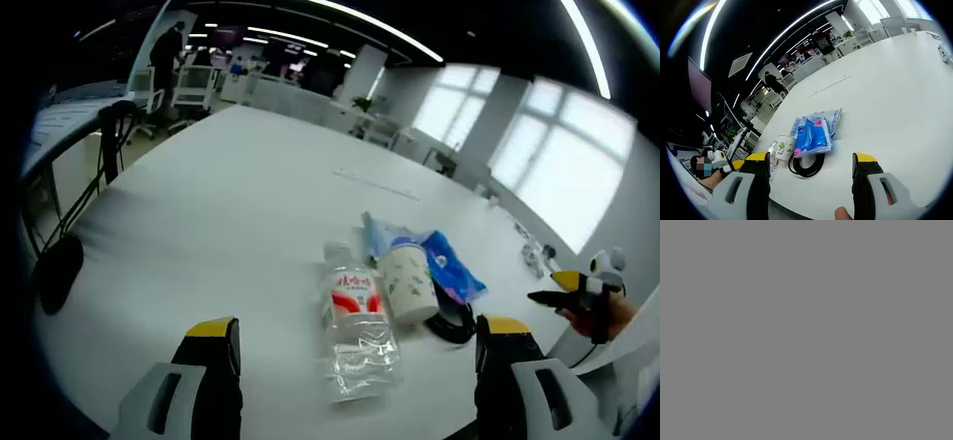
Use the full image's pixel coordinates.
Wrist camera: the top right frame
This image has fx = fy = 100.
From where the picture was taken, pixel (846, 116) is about 28.5 centimeters away.
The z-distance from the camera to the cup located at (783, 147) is 27.9 centimeters.
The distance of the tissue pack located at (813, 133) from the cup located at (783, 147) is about 10.6 centimeters.
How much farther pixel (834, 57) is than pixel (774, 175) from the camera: 218.3 centimeters.
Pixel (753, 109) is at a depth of 484.4 centimeters.
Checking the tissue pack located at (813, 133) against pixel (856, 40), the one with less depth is the tissue pack located at (813, 133).
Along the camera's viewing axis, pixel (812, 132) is 26.6 centimeters out.
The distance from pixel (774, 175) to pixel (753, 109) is 557.1 centimeters.
